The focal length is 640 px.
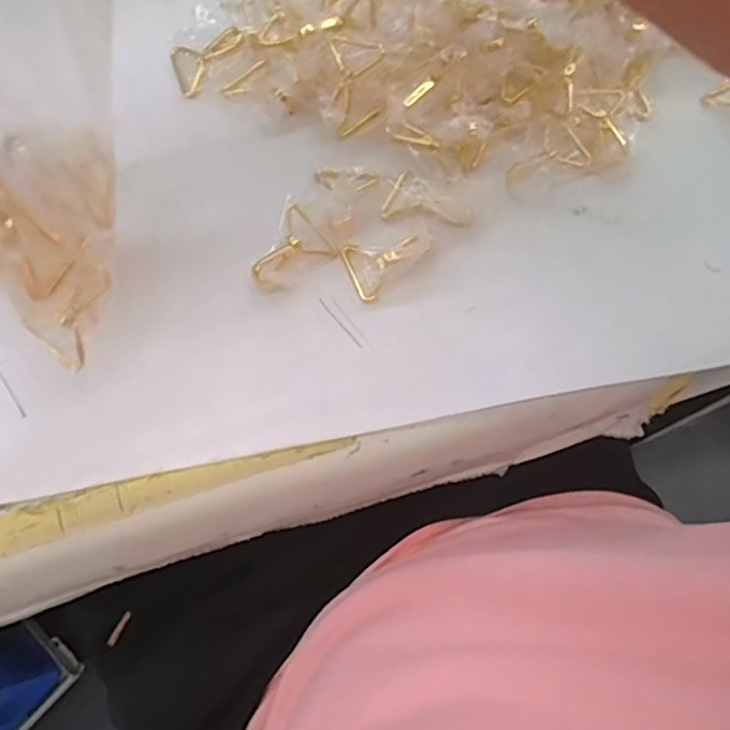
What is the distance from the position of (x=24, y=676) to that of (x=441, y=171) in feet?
3.057

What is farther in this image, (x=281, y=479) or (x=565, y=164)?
(x=565, y=164)

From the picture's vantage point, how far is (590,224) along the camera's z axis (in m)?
0.468

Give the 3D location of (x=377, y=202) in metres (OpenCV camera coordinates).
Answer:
(0.009, -0.120, 0.472)

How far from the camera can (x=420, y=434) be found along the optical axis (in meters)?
0.421

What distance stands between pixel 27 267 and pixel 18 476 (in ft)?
0.461

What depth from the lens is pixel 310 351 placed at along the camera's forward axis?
443 mm

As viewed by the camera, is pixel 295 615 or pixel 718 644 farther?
pixel 295 615

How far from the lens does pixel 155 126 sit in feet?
1.670

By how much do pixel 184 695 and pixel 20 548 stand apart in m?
0.267

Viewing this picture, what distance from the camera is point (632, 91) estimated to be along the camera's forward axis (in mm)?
483

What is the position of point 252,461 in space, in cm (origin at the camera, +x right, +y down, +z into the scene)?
(-7.3, 6.2, 41.5)

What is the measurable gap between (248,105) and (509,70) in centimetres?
20.5

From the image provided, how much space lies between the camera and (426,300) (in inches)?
17.82

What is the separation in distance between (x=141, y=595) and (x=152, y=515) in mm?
228

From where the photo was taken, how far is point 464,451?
0.436 m

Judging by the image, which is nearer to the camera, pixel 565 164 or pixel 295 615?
pixel 565 164

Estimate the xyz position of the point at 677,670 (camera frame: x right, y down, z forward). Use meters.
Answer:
(0.110, 0.108, 0.226)

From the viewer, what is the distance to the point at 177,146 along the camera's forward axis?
510mm

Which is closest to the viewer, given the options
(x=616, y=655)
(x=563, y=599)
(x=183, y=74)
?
(x=616, y=655)

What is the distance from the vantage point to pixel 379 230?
46.2cm

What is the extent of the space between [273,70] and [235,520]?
1.152 ft

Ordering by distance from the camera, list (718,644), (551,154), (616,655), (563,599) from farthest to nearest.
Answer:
1. (551,154)
2. (563,599)
3. (616,655)
4. (718,644)
